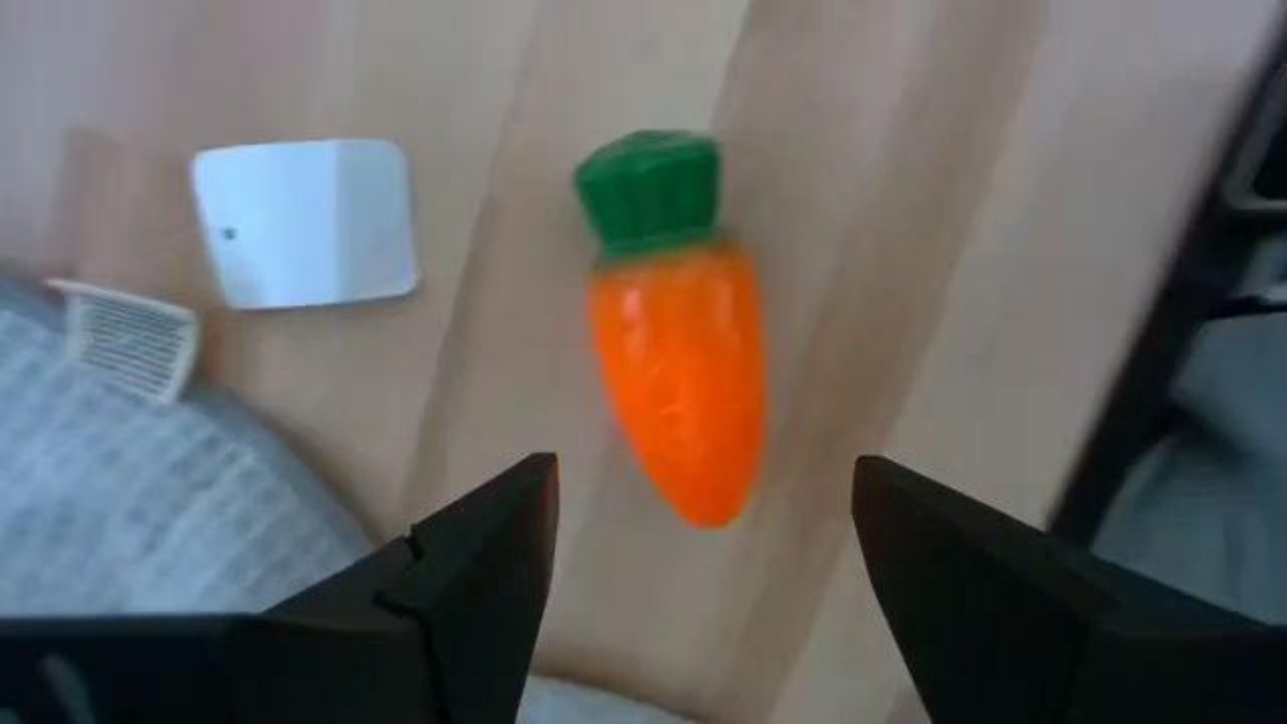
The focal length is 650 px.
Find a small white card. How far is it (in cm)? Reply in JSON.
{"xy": [306, 222], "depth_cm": 14.8}
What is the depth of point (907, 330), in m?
0.240
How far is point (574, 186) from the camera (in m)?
0.202
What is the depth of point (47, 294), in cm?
16.2
